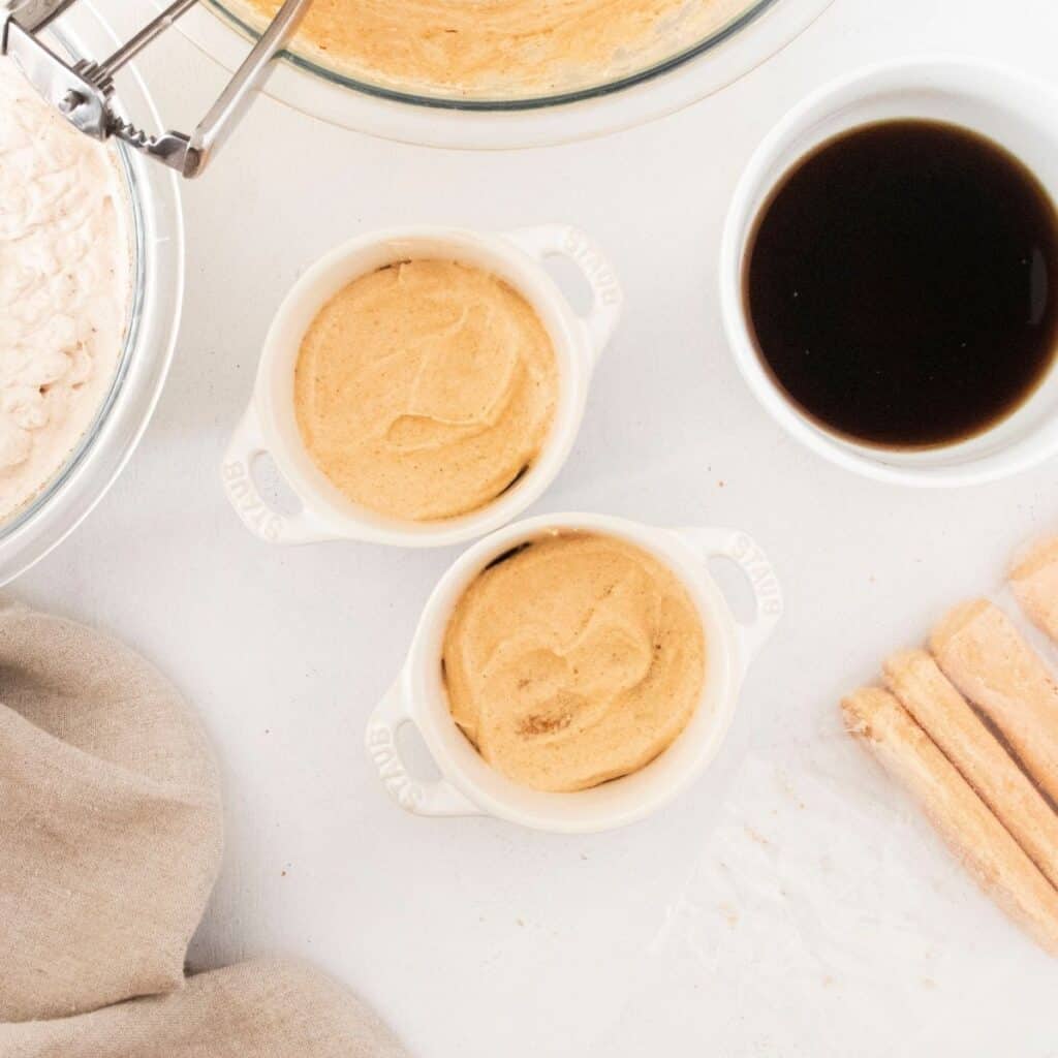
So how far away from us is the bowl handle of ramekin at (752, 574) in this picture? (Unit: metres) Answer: approx. 0.586 metres
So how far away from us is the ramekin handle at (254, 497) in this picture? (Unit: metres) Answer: approx. 0.583 metres
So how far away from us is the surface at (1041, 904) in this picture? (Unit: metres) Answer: approx. 0.606 metres
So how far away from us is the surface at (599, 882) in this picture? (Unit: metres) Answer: approx. 0.629 metres
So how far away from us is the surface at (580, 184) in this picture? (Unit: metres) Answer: approx. 0.616 metres
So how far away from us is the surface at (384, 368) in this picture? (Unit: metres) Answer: approx. 0.593 metres
